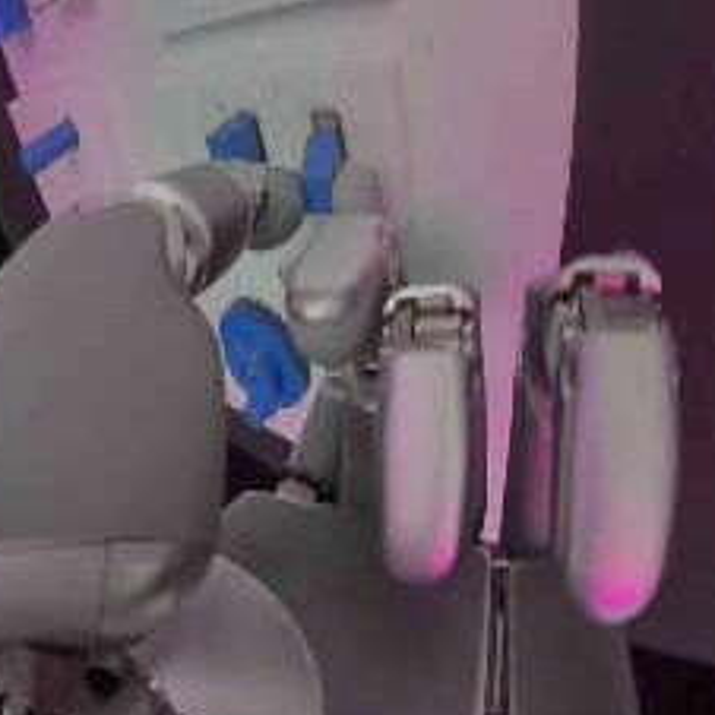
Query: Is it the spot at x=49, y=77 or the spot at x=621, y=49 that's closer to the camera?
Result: spot at x=621, y=49
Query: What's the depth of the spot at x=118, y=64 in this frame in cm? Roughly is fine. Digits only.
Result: 17
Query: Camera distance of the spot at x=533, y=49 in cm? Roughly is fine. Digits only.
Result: 10
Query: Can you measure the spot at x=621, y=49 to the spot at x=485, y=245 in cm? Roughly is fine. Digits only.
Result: 7
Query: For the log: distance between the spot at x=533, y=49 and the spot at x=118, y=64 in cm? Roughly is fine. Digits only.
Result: 19
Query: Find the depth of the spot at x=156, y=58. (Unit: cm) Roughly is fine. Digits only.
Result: 15
